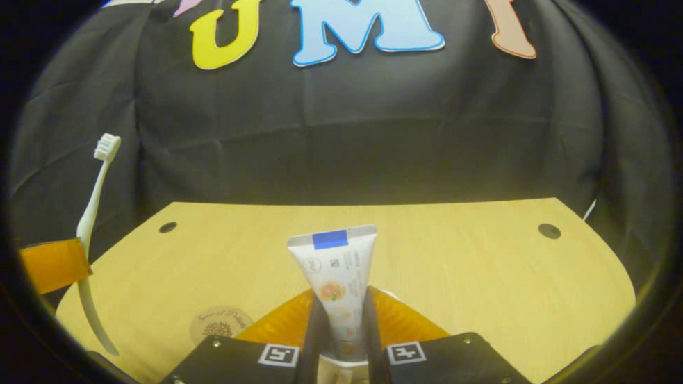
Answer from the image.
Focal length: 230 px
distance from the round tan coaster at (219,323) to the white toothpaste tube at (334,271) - 8.2in.
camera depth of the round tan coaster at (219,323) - 7.5in.
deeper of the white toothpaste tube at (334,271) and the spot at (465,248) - The spot at (465,248).
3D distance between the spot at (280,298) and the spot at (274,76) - 22.4in.
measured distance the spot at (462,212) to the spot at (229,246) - 17.0in.
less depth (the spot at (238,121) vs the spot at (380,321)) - The spot at (380,321).
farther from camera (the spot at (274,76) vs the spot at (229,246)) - The spot at (274,76).
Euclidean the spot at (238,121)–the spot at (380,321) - 25.0in.
